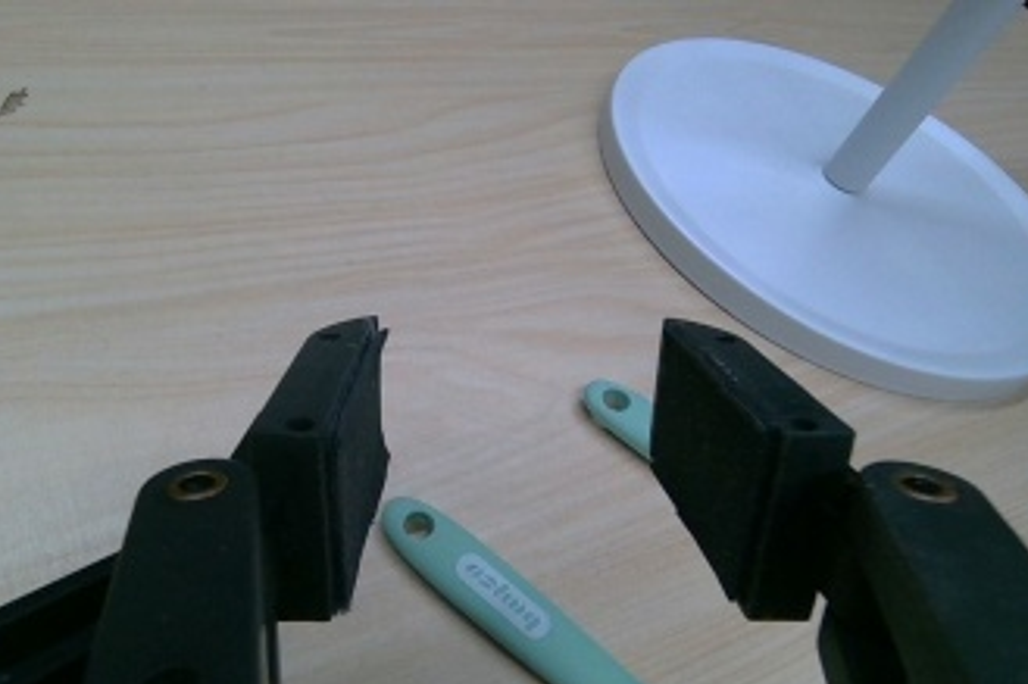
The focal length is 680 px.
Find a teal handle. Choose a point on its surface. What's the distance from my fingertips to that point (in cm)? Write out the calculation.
Where the fingertips would meet: at (532, 420), depth ~ 11.4 cm
Teal handle: at (476, 582), depth ~ 15.3 cm
Forward = object depth - fingertip depth = 15.3 - 11.4 = 3.9 cm
Right of the fingertips ~ -0.9 cm
Down from the fingertips ~ 3.9 cm
Total distance = sqrt(forward**2 + right**2 + down**2) = sqrt(3.9**2 + (-0.9)**2 + 3.9**2) = 5.6 cm
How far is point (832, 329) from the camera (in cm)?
22.6
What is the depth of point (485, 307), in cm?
21.2
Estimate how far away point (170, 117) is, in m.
0.23
